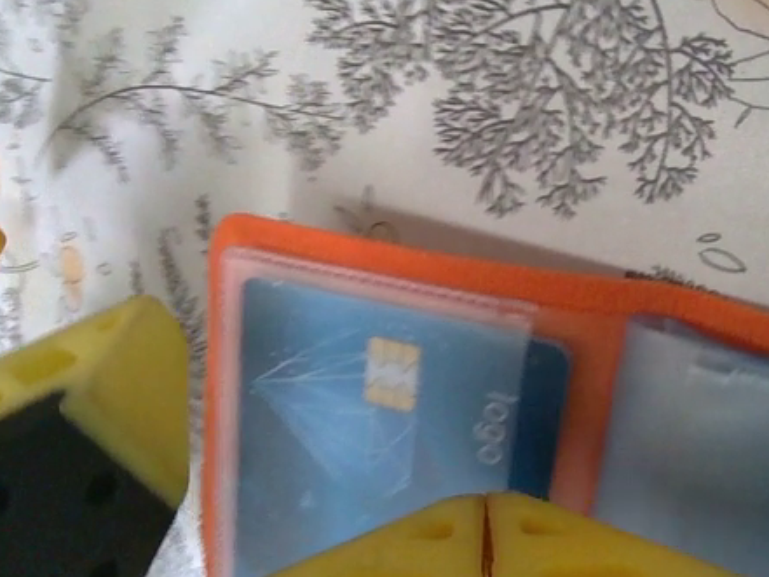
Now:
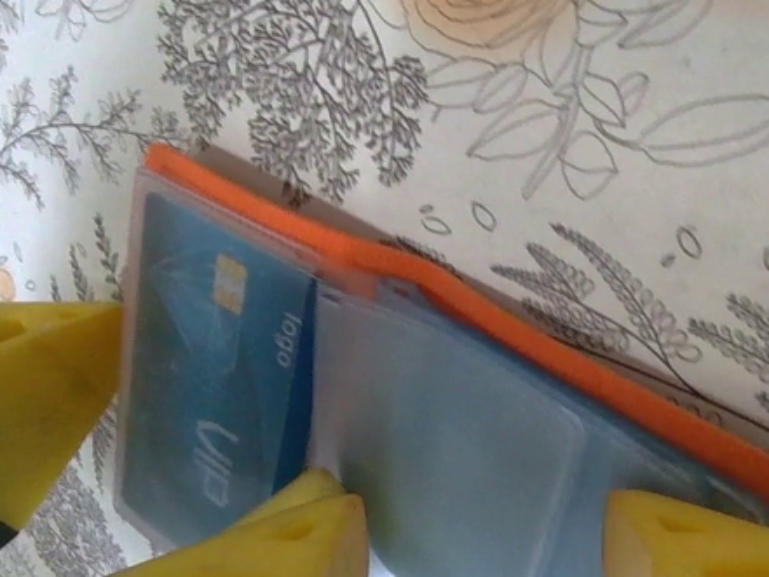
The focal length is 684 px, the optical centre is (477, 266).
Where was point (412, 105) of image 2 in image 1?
[704, 101]
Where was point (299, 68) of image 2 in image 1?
[523, 40]
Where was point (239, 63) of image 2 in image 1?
[429, 28]
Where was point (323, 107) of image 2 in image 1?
[556, 92]
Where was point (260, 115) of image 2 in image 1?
[455, 96]
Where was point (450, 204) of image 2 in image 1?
[751, 236]
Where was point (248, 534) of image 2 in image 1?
on the gripper
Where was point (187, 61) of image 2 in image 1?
[349, 21]
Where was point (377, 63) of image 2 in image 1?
[653, 42]
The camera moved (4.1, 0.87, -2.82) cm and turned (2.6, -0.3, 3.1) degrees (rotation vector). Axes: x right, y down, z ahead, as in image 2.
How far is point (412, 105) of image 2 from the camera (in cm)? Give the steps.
In image 1: (704, 101)
Lens distortion: small
With the camera's turn undone = (704, 101) rotated by (-2.6, 0.3, -3.1) degrees = (697, 121)
Disparity in x = 697 - 412 = 285 px
Pixels from centre = 697 - 477 = 220 px
Depth = (focal length * move right - pixels from centre * move ahead) / disparity = (684 * 4.1 - 220 * (-2.82)) / 285 = (2804.4 - (-620.4)) / 285 = 3424.8 / 285 = 12.0 cm
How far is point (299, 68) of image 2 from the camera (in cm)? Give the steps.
In image 1: (523, 40)
Lens distortion: small
With the camera's turn undone = (523, 40) rotated by (-2.6, 0.3, -3.1) degrees = (515, 72)
Disparity in x = 515 - 299 = 216 px
Pixels from centre = 515 - 477 = 38 px
Depth = (focal length * move right - pixels from centre * move ahead) / disparity = (684 * 4.1 - 38 * (-2.82)) / 216 = (2804.4 - (-107.16)) / 216 = 2911.56 / 216 = 13.5 cm
